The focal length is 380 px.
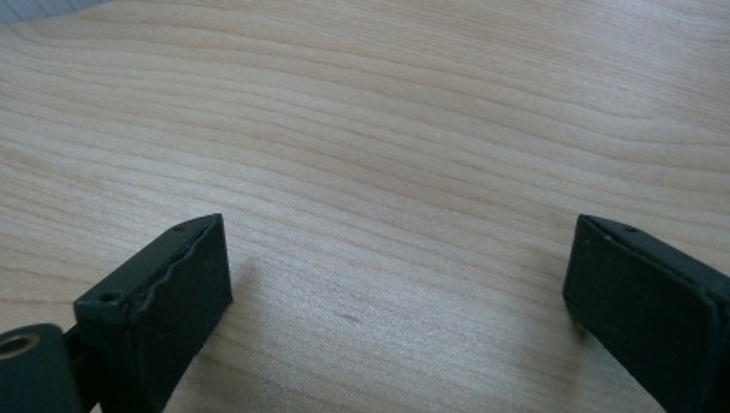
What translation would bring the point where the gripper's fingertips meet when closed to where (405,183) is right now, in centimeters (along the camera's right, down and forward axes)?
(0.4, -1.3, 0.1)

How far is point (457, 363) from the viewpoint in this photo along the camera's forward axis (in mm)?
90

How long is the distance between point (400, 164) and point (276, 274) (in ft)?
0.162

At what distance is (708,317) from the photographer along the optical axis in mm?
53

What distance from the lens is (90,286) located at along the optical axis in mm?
98

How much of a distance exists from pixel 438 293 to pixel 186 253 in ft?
0.200

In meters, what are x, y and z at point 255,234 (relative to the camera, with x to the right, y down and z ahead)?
(-0.031, 0.008, 0.105)

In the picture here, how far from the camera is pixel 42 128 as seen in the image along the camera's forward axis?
0.123m

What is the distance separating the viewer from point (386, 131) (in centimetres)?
12.2

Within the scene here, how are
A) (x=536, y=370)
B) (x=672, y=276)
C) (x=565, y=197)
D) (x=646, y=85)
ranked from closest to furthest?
(x=672, y=276), (x=536, y=370), (x=565, y=197), (x=646, y=85)

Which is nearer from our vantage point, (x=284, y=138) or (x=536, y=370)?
(x=536, y=370)

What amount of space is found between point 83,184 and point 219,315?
6.4 cm

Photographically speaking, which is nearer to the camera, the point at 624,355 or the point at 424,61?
the point at 624,355

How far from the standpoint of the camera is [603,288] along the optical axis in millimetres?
73

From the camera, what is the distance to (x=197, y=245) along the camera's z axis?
2.83 inches

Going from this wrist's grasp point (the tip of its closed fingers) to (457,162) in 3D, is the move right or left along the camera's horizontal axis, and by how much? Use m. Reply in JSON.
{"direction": "right", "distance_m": 0.020}

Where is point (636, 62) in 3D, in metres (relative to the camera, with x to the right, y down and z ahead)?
(0.100, -0.053, 0.136)

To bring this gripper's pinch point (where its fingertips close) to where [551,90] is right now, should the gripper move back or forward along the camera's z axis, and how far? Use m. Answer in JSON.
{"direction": "forward", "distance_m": 0.018}

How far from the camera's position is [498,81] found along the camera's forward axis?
13.2 centimetres

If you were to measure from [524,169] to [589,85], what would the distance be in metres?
0.047

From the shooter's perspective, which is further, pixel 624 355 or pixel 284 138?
pixel 284 138

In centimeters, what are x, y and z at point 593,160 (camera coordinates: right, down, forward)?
(7.1, -1.4, 11.6)

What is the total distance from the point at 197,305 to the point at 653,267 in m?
0.081

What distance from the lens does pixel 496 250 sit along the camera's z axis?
0.338ft

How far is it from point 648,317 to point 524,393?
0.036m

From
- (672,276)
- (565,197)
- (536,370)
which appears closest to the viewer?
(672,276)

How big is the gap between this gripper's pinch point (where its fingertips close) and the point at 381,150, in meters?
0.025
